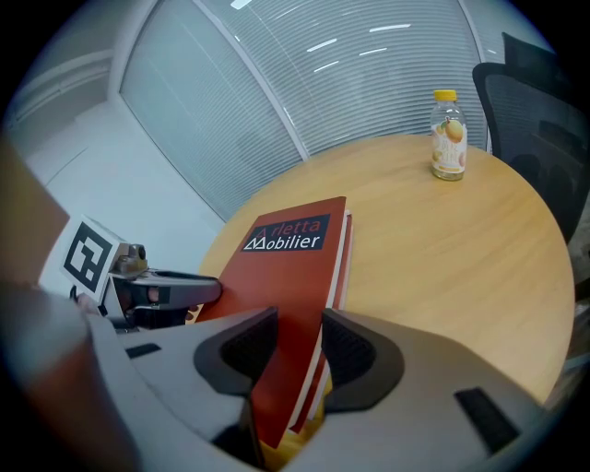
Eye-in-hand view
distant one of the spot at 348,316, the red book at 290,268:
The red book at 290,268
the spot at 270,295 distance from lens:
5 inches
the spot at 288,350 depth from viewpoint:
3 inches
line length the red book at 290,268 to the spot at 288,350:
3 inches
